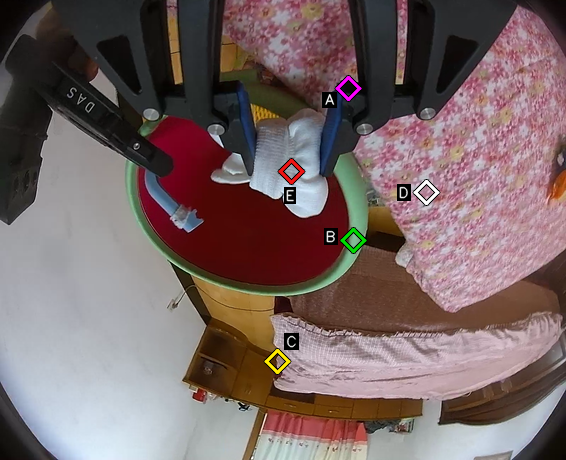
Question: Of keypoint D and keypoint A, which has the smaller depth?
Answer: Keypoint A

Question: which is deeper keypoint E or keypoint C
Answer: Keypoint C

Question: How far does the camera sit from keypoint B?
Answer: 16.7 centimetres

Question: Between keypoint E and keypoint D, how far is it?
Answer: 11.3 centimetres

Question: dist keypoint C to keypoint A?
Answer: 120.5 centimetres

